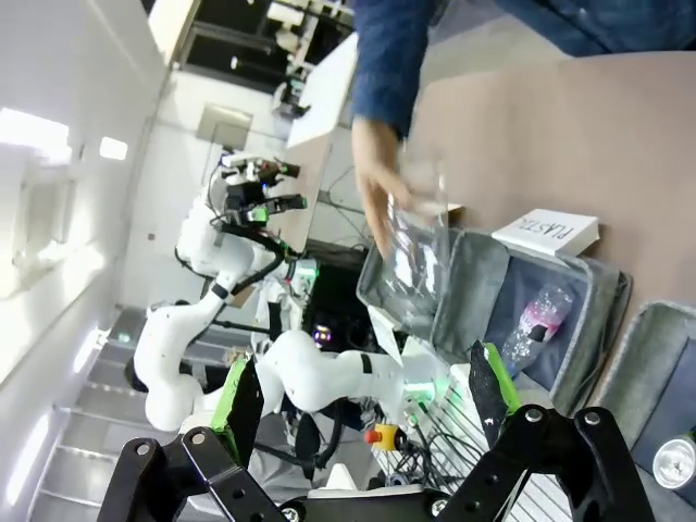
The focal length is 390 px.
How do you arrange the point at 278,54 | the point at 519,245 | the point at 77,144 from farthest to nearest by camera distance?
the point at 278,54 > the point at 77,144 > the point at 519,245

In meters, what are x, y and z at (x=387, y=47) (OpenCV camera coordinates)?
(0.053, -0.299, 0.479)

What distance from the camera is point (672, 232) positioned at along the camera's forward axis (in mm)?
370

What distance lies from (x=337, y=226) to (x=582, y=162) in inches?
73.76

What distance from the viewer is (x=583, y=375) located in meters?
0.420

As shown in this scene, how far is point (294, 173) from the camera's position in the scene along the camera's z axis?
7.493 ft

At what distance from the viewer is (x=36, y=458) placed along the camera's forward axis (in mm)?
2230

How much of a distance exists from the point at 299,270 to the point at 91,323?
11.424 ft

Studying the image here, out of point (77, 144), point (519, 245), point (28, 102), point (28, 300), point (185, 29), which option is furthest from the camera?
point (185, 29)

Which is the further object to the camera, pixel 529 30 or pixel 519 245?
pixel 529 30

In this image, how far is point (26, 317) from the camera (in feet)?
7.113

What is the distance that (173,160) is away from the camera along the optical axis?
537.2 cm

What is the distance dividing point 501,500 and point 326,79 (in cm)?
243.6

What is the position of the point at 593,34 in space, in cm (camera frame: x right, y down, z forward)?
(38.5, -36.7, 45.9)

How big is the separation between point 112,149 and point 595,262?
180.63 inches

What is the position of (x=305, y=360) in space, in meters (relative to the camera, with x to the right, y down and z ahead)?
(-0.096, 0.205, 0.859)

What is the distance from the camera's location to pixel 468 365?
599mm

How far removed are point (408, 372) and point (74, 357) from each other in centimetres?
395.0

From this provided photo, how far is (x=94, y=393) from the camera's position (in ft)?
11.449

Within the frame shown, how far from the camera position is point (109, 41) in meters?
2.632

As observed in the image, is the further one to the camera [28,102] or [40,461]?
[40,461]

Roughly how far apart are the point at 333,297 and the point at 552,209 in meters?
1.694

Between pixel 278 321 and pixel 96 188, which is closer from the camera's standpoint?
pixel 278 321
